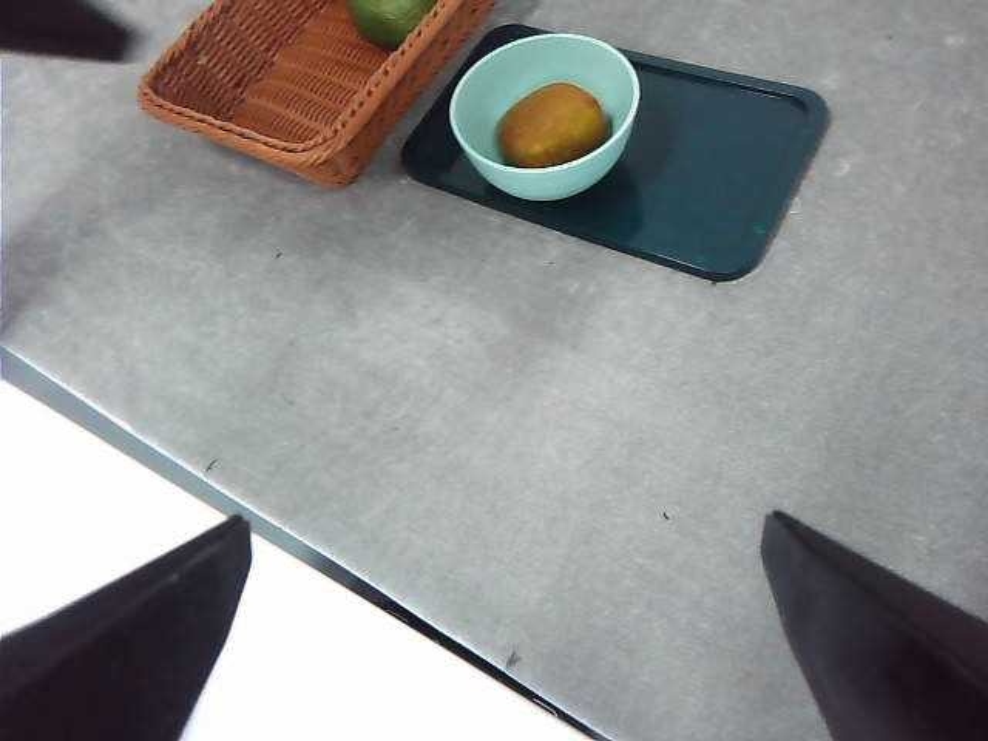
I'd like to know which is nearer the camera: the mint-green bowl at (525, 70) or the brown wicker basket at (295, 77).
the mint-green bowl
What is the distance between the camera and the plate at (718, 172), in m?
roughly 0.462 m
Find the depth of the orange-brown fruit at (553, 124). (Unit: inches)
roughly 17.6 in
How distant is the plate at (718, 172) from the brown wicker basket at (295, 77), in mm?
roughly 347 mm
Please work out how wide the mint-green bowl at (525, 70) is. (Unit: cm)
roughly 12.2 cm
